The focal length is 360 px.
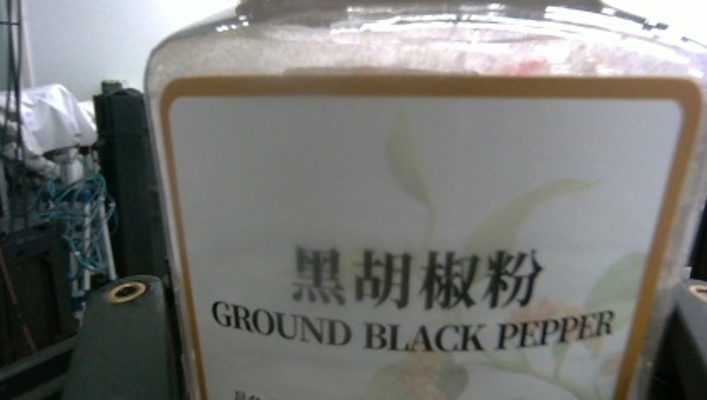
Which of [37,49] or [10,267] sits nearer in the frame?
[10,267]

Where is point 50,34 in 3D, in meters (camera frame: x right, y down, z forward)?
(-2.198, -1.209, 2.610)

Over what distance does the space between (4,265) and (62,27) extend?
84.87 inches

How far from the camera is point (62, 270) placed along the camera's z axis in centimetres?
162.4

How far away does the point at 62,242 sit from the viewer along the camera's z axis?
162.2cm

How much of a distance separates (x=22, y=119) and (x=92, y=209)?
2.326ft

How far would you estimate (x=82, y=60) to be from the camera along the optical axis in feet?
8.77

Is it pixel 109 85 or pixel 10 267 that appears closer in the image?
pixel 10 267

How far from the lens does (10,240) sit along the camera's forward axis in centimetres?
133.8

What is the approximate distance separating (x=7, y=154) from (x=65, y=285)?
2.683 ft

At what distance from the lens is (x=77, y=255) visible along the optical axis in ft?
5.51

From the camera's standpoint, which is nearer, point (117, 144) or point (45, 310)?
point (45, 310)

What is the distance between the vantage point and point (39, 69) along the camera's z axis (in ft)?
8.69

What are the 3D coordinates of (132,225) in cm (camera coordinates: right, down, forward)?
(-125.2, 14.2, 203.8)

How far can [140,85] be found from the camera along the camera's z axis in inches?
108.97

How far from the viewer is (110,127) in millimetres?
1937

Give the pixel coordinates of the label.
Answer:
(417,207)

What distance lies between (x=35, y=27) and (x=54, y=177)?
5.094ft
